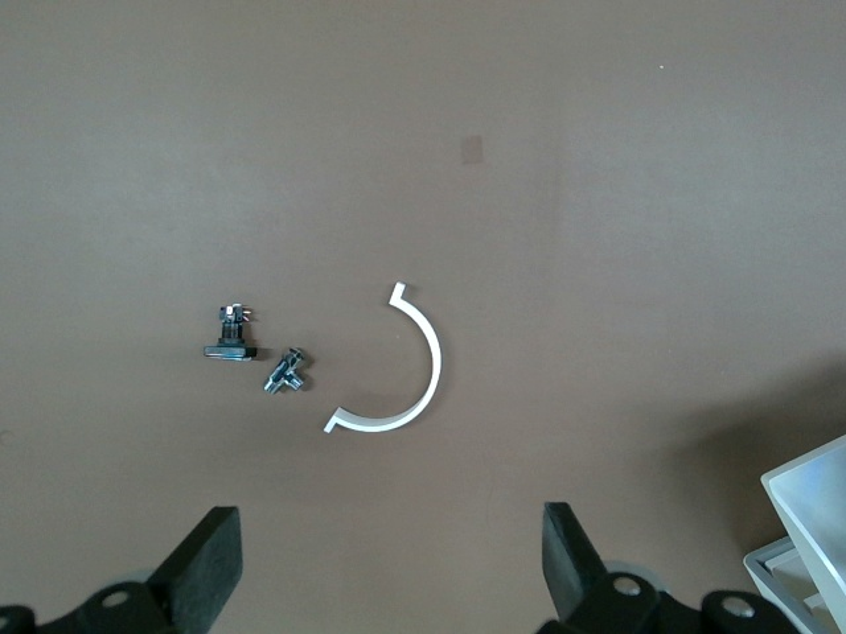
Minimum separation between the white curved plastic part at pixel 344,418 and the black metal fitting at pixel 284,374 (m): 0.049
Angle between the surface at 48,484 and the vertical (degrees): 90
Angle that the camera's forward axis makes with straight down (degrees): 9
